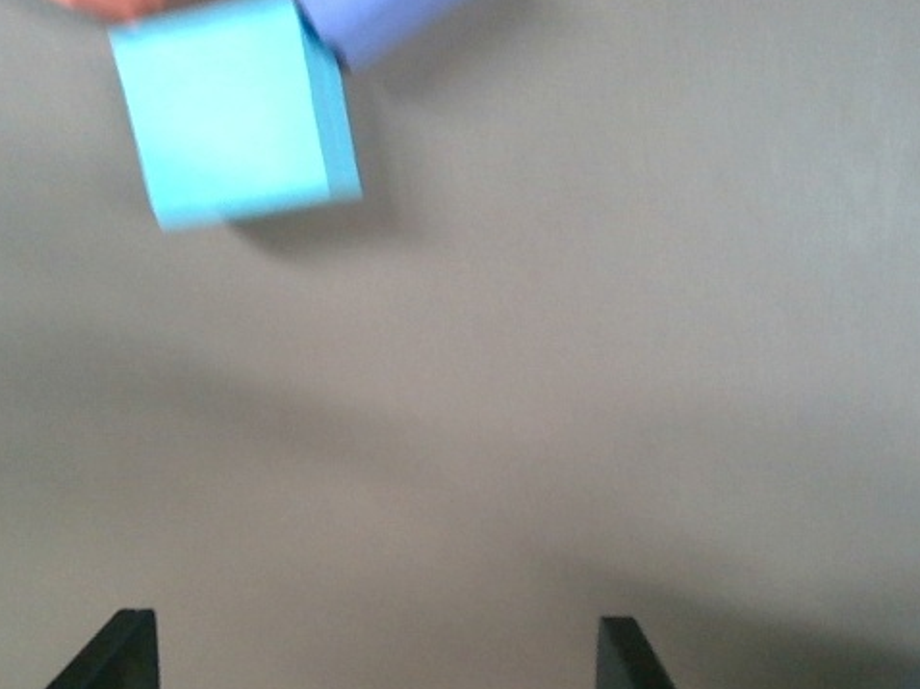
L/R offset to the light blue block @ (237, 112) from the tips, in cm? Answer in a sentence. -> Laterally, the light blue block @ (237, 112) lies away from the gripper tips by 5.0 cm to the left.
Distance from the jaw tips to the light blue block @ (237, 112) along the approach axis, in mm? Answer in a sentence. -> Only counting the approach direction, the light blue block @ (237, 112) is forward of the fingertip plane by 85 mm.
